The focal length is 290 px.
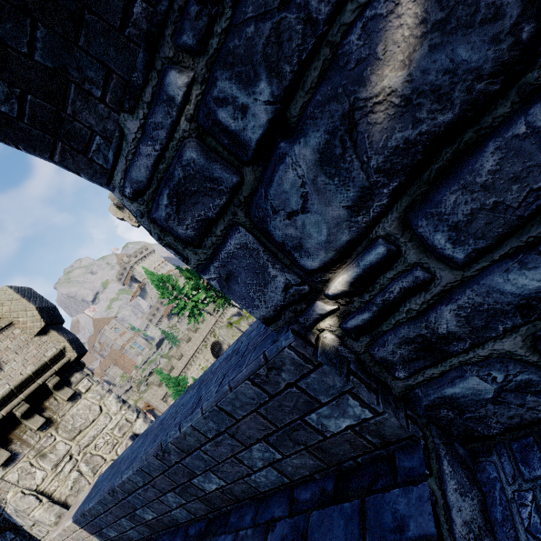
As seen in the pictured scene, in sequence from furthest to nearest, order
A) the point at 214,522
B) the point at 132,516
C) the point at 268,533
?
the point at 132,516
the point at 214,522
the point at 268,533

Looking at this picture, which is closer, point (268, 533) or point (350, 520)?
point (350, 520)

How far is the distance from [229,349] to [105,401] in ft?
29.7

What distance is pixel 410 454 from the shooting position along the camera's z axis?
1.78 m

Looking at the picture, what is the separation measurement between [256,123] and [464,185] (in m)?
0.95

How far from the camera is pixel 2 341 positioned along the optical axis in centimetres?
866

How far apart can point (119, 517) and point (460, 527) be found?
4.95 metres

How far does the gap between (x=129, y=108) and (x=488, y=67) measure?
158 centimetres

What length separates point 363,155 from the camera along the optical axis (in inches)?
51.2

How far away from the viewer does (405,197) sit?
134cm

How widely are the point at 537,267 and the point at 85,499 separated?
312 inches

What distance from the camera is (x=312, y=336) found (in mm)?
1813

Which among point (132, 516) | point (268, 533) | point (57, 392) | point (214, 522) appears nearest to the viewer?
point (268, 533)

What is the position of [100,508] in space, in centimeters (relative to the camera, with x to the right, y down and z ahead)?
(-261, 365, 442)

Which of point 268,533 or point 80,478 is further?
point 80,478

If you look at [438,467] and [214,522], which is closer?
[438,467]

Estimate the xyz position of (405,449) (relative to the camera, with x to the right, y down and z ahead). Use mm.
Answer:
(831, 1108, 1833)

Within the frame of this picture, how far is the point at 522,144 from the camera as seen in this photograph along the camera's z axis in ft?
3.72

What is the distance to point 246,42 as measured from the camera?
1211mm

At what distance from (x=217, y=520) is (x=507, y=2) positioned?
4.43m

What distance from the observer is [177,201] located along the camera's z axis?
1.67m

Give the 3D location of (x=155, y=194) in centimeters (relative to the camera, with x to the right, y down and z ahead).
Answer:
(-68, -45, 169)

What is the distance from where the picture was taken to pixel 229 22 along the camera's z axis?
1194mm
